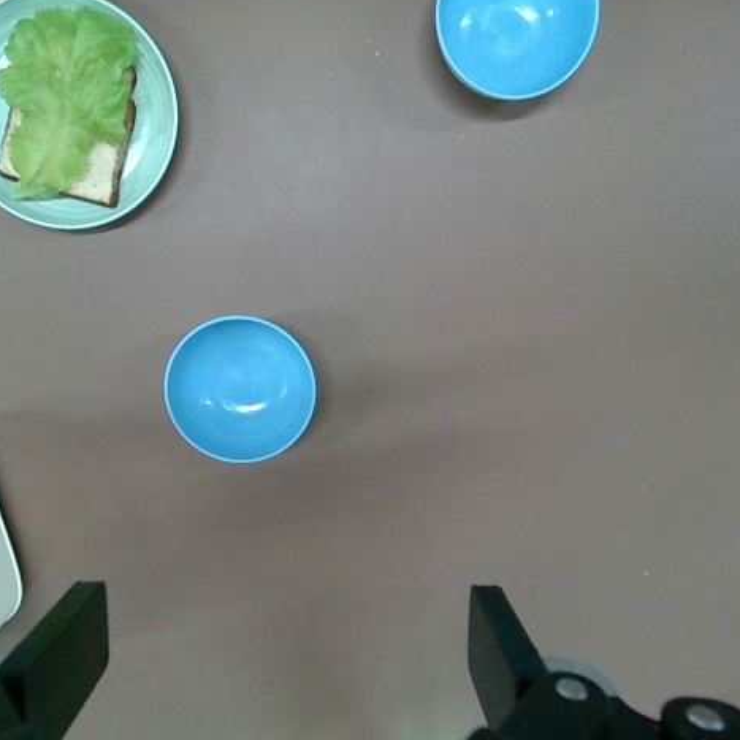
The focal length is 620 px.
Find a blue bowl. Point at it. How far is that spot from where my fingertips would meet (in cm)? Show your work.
Where the fingertips would meet: pixel (291, 598), depth ~ 16.4 cm
Blue bowl: pixel (238, 384), depth ~ 59.3 cm
Forward = object depth - fingertip depth = 59.3 - 16.4 = 42.9 cm
Right of the fingertips ~ -7.8 cm
Down from the fingertips ~ -4.5 cm
Total distance = sqrt(forward**2 + right**2 + down**2) = sqrt(42.9**2 + (-7.8)**2 + (-4.5)**2) = 43.8 cm
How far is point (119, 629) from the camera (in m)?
0.65
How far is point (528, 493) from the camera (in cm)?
63.0
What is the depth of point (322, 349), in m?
0.60
